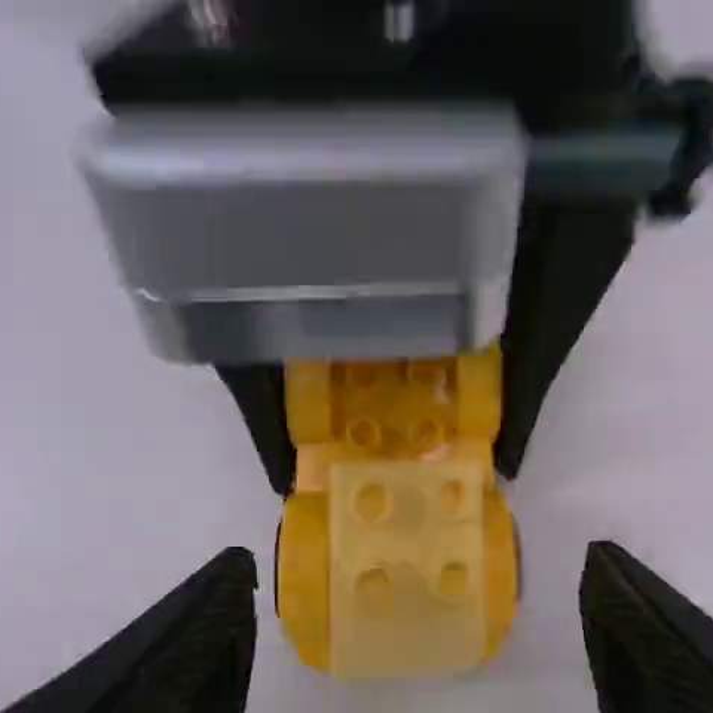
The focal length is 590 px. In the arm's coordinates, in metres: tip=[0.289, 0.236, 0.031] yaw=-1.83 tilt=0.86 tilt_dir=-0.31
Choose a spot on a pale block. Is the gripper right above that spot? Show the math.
Pale block: pixel (406, 571)
Where the gripper would land: (414, 585)
Error right in the image ≈ -0.002 m
Error up in the image ≈ 0.003 m
Image right, in the arm's axes = (cos(yaw), sin(yaw)) = (cos(-1.83), sin(-1.83)) = (-0.256, -0.967)
Image up, in the arm's axes = (-sin(yaw), cos(yaw)) = (0.967, -0.256)
Move = error right × image right + error up × image up = -0.002 × (-0.256, -0.967) + 0.003 × (0.967, -0.256) = (0.003, 0.001) m
Goal = tip + move = (0.289, 0.236) + (0.003, 0.001) = (0.292, 0.237) m
Length of the move = √(0.003² + 0.001²) = 0.003 m
Lined up (within 0.02 m)? 0.003 < 0.02, so yes
